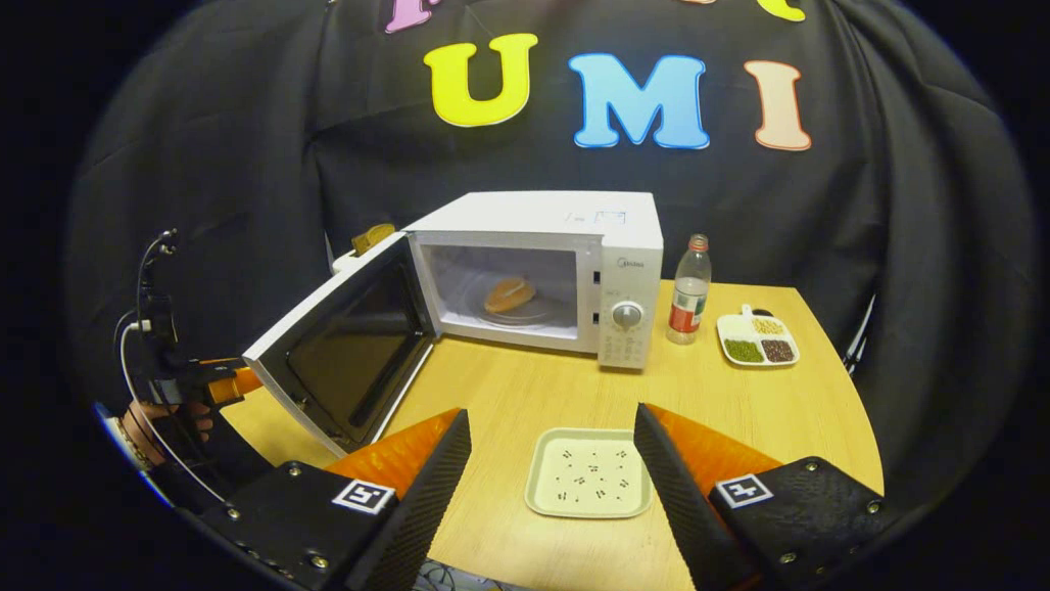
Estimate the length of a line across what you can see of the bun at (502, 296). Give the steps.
Actual size ≈ 10.2 cm
Opposite edges: (484, 306), (530, 283)
Size in the image = √((530 − 484)² + (306 − 283)²) = 51 px
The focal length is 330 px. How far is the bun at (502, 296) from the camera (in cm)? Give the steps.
Depth = focal length × actual size ÷ size in the image = 330 × 10.2 ÷ 51 = 66.0 cm
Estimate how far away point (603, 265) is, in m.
0.425
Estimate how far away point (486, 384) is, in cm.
50.9
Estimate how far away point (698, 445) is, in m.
0.099
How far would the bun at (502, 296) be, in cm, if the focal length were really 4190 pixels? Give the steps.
Depth = focal length × actual size ÷ size in the image = 4190 × 10.2 ÷ 51 = 838.0 cm
